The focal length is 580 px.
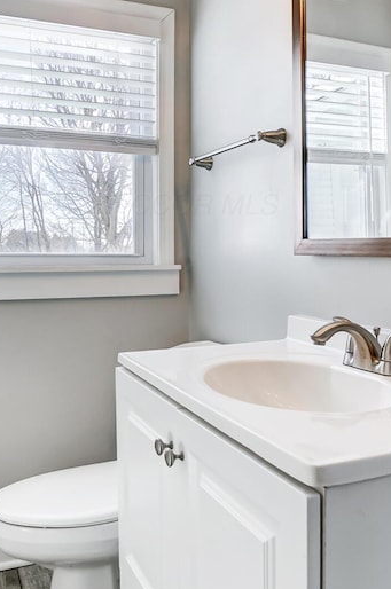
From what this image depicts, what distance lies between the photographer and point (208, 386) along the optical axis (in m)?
1.11

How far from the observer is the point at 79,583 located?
5.77 feet

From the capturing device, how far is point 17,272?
2051 millimetres

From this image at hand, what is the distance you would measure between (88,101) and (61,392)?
1.07 metres

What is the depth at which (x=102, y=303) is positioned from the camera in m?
2.21

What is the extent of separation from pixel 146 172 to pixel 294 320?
0.99 metres

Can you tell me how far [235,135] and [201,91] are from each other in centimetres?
37

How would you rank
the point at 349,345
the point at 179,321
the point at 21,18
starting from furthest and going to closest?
1. the point at 179,321
2. the point at 21,18
3. the point at 349,345

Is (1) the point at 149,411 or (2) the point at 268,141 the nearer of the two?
(1) the point at 149,411

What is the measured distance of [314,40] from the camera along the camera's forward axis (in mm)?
1423

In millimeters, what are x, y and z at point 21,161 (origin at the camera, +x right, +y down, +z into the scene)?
(-624, -482, 2055)

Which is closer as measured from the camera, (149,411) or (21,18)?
(149,411)

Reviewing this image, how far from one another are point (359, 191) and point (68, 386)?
52.3 inches

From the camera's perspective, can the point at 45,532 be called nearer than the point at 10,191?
Yes

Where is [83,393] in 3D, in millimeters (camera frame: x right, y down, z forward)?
(-409, 348, 2222)

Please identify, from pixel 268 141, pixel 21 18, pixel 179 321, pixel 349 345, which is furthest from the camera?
pixel 179 321

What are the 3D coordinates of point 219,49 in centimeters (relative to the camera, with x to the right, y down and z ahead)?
(9, -88, 198)

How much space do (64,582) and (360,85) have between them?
60.9 inches

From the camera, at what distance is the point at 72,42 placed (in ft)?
6.84

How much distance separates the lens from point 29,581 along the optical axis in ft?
6.87

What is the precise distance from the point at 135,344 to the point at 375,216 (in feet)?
4.03

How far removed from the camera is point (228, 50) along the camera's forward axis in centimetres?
192

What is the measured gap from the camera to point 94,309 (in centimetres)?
220
